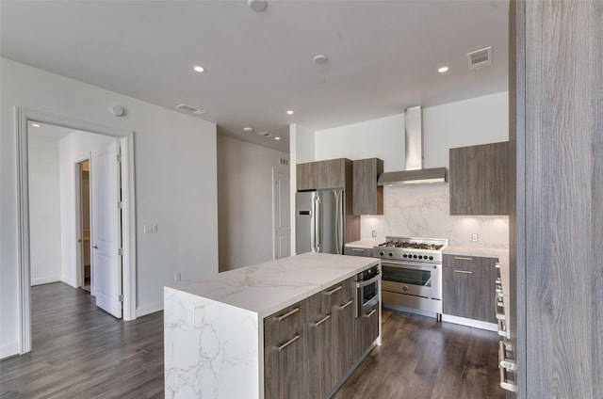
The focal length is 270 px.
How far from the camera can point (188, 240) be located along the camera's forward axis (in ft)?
14.5

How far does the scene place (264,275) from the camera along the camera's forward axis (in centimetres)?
218

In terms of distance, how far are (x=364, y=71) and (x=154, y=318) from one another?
4224 millimetres

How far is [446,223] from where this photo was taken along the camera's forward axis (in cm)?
407

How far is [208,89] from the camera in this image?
3461mm

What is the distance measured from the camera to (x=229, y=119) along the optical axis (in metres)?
4.60

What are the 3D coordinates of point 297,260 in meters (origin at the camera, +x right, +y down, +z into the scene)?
(-0.04, 0.64, 2.81)

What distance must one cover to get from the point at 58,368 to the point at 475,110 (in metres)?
5.77

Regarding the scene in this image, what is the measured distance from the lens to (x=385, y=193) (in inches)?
182

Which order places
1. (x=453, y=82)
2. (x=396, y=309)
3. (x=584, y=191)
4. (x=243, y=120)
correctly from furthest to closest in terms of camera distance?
(x=243, y=120)
(x=396, y=309)
(x=453, y=82)
(x=584, y=191)

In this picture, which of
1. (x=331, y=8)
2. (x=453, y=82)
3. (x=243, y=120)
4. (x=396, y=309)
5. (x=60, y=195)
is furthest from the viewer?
(x=60, y=195)

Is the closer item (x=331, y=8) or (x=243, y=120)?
(x=331, y=8)

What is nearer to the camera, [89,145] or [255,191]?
[89,145]

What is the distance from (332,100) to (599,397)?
3.71m

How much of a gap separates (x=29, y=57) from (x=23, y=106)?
0.51 meters

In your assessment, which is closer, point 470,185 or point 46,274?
point 470,185

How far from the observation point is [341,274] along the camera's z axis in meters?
2.21

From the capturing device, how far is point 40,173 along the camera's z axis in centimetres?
549

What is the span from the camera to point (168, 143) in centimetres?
419

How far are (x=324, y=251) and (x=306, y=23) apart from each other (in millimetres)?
3371

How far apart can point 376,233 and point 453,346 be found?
2.08 m

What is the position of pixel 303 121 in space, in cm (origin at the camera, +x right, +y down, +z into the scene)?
(4, -140, 484)

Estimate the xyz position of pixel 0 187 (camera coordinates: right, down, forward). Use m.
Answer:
(-3.02, -0.12, 2.69)
